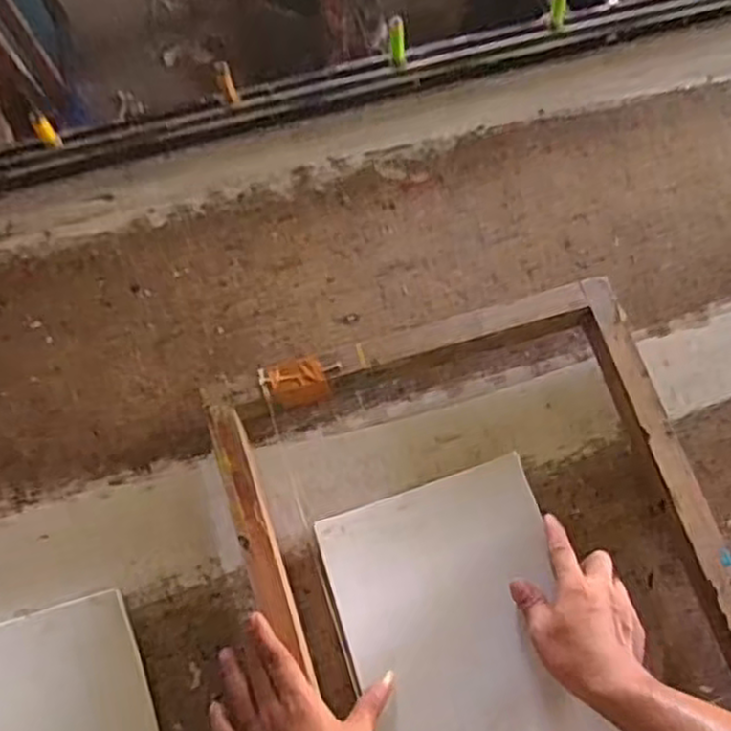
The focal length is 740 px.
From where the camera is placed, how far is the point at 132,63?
196.0 cm

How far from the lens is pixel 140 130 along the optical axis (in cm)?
84.5

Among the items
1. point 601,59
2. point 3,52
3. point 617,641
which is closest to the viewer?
point 617,641

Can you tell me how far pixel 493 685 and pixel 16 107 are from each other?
5.480 feet

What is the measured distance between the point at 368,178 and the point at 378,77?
110 mm

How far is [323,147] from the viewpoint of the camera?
2.795 feet

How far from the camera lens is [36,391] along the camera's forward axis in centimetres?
75.2

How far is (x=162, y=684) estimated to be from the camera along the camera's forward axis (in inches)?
24.73

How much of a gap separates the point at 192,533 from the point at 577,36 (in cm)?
67.5

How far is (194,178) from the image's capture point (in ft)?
2.786

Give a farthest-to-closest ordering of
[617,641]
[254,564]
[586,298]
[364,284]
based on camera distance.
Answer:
[364,284], [586,298], [254,564], [617,641]

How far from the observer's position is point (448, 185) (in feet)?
2.720

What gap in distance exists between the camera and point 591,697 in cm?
51.3

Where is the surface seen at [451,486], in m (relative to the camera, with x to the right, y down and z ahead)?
(0.081, 0.115, 0.676)

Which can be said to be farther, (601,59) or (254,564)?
(601,59)

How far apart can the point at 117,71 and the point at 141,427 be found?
1467mm

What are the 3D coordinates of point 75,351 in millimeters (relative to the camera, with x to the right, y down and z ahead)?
(-277, -6, 773)

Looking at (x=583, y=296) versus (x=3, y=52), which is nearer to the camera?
(x=583, y=296)

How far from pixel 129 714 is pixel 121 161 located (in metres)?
0.555

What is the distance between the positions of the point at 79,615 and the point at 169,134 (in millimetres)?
496

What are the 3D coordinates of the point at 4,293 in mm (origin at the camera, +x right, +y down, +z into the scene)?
(-350, -62, 804)

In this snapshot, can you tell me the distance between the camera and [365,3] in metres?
1.401

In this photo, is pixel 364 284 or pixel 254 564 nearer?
pixel 254 564
